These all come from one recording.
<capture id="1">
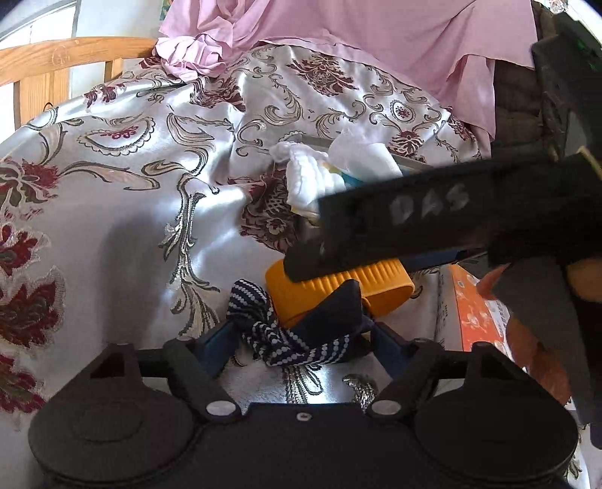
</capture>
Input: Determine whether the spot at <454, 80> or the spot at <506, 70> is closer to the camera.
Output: the spot at <506, 70>
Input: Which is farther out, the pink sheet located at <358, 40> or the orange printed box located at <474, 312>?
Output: the pink sheet
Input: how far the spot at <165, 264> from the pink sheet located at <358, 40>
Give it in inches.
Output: about 38 in
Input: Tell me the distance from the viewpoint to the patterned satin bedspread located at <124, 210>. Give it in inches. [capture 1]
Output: about 5 in
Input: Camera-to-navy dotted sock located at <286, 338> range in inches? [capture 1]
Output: about 5 in
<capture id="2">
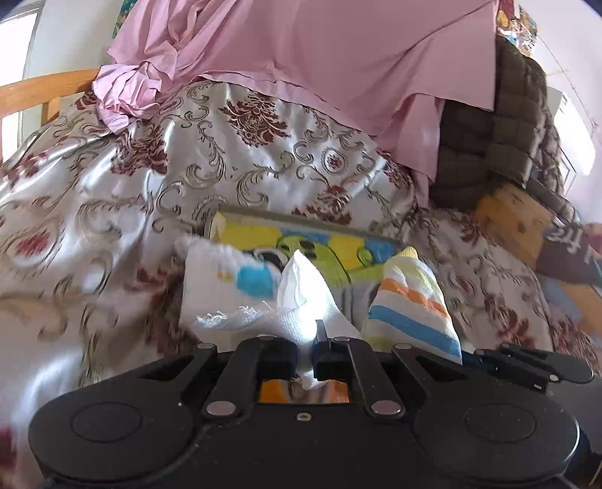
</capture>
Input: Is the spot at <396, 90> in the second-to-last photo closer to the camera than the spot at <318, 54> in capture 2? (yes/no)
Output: yes
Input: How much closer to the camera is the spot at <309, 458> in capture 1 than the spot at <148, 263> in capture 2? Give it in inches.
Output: 10 in
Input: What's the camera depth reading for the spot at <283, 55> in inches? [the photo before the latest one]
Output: about 22 in
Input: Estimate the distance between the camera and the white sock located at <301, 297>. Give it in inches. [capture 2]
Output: about 6 in
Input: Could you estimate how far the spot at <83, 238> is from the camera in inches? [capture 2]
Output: about 8 in
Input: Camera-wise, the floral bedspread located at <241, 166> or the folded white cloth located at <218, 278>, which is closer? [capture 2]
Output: the folded white cloth
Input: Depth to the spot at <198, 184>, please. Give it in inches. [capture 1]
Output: about 7 in
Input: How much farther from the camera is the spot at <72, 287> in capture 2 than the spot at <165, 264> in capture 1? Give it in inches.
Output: 1 in
